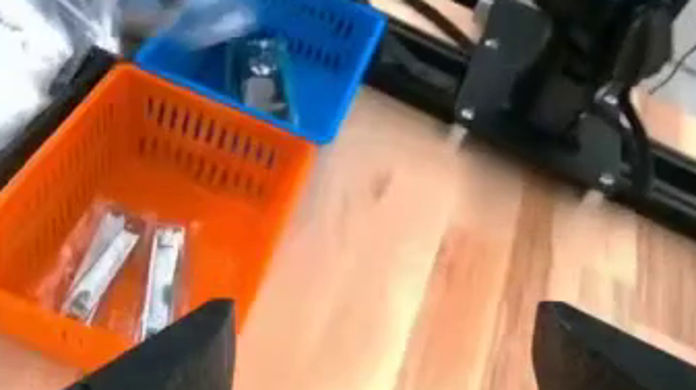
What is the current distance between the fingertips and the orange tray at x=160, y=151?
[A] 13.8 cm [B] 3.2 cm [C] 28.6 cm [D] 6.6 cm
[C] 28.6 cm
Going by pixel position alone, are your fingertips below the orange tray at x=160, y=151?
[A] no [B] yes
[B] yes
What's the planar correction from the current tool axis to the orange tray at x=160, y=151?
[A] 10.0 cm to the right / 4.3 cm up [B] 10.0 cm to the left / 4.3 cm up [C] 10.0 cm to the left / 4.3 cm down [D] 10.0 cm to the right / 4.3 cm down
[C] 10.0 cm to the left / 4.3 cm down
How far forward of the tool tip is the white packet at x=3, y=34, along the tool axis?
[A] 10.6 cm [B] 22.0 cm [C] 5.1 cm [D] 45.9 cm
[B] 22.0 cm
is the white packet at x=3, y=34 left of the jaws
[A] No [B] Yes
[B] Yes
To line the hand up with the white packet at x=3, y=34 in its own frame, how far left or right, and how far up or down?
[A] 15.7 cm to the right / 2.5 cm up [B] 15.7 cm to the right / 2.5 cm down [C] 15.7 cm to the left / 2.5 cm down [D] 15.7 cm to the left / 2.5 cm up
[D] 15.7 cm to the left / 2.5 cm up
